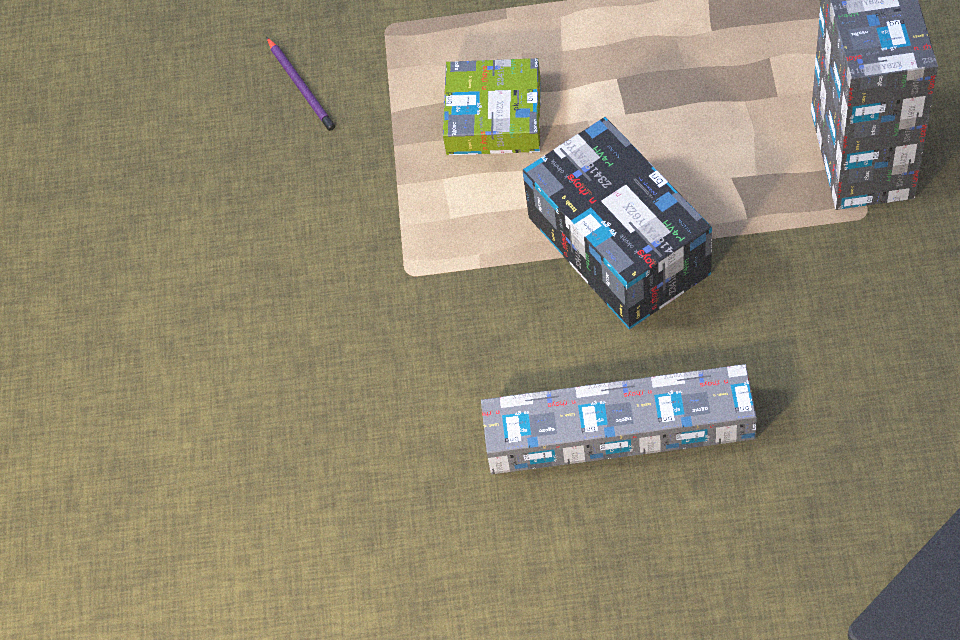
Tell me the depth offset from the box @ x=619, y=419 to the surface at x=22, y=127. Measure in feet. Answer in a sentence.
Taking the box @ x=619, y=419 as the reference, the surface at x=22, y=127 is farther away by 0.8ft.
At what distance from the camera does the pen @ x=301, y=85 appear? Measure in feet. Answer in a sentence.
The range from the camera to the pen @ x=301, y=85 is 5.2ft.
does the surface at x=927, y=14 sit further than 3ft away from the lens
Yes.
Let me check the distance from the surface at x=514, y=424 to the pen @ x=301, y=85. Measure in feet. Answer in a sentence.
The segment joining the surface at x=514, y=424 and the pen @ x=301, y=85 has a length of 1.3ft.
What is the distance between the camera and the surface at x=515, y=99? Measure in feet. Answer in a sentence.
The distance from the camera to the surface at x=515, y=99 is 5.1ft.
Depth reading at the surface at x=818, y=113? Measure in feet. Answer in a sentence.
From the viewpoint of this photo, the surface at x=818, y=113 is 4.9ft away.
